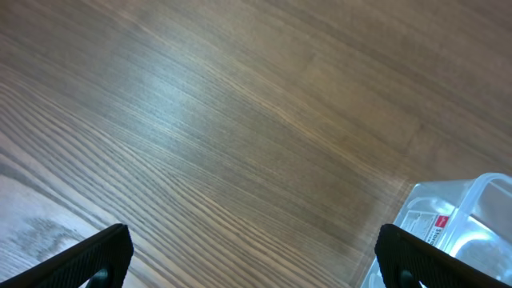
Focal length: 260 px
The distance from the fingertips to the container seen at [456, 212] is 220 mm.
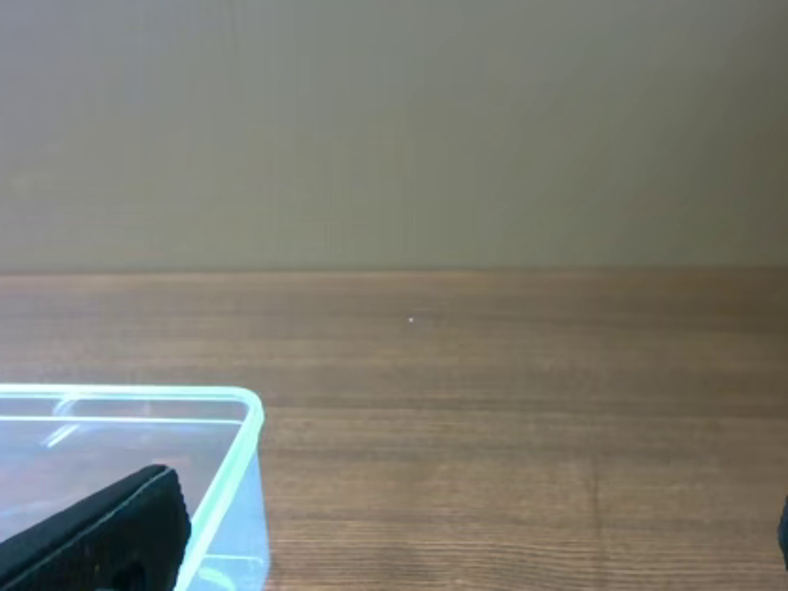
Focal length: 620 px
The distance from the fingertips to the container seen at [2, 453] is 314 mm.
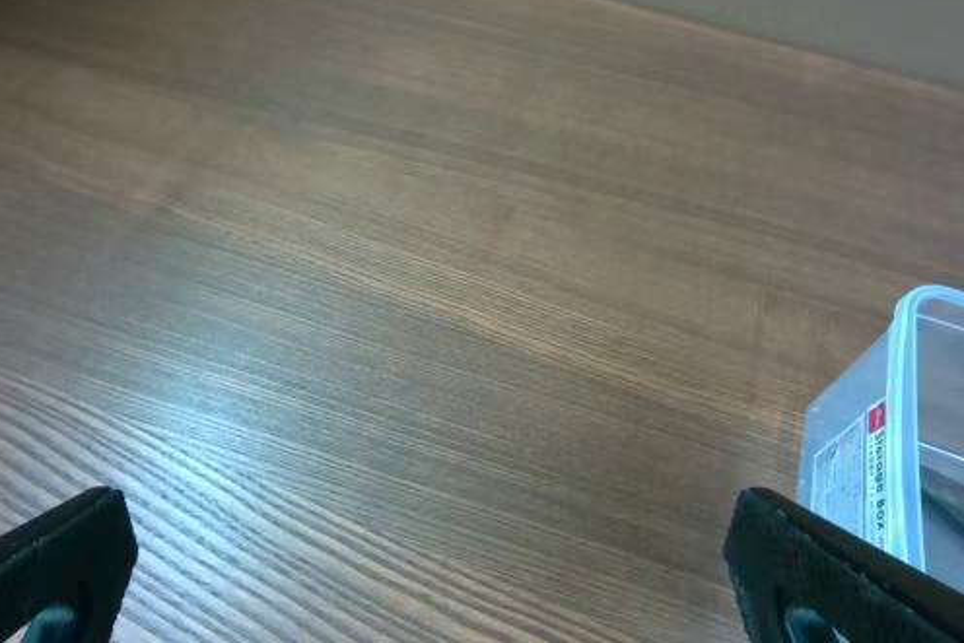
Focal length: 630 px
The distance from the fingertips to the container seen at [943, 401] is 336 mm.
